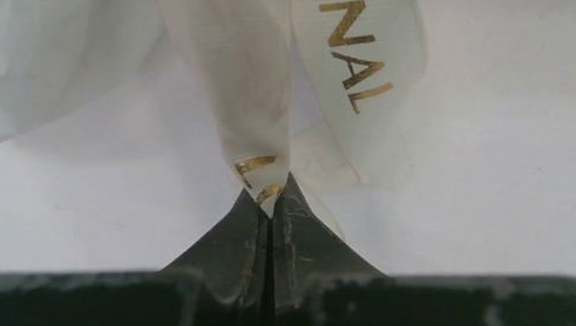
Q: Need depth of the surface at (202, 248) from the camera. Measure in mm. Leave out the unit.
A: 90
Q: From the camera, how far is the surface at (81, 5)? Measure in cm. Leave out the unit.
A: 12.7
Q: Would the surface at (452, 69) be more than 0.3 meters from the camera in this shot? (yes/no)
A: no
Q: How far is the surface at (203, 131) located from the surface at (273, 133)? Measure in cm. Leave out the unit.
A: 9.8
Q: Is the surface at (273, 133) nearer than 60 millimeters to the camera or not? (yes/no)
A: no
